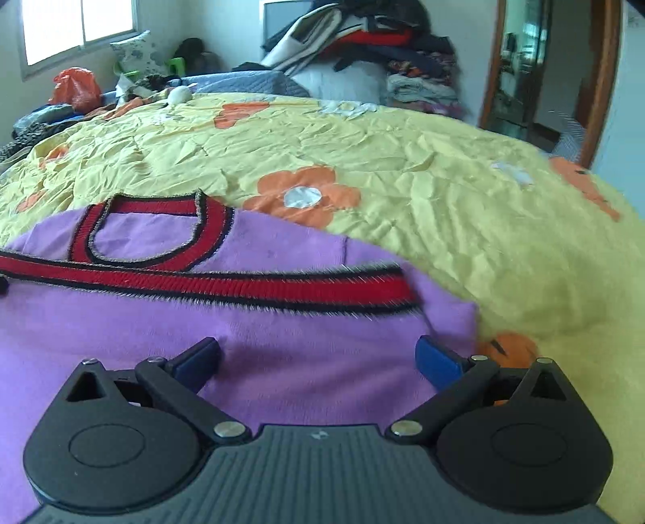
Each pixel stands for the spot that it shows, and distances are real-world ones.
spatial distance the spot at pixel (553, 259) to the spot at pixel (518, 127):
3815 millimeters
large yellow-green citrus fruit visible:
No
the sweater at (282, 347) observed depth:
150 millimeters
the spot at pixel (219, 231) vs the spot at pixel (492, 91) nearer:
The spot at pixel (219, 231)
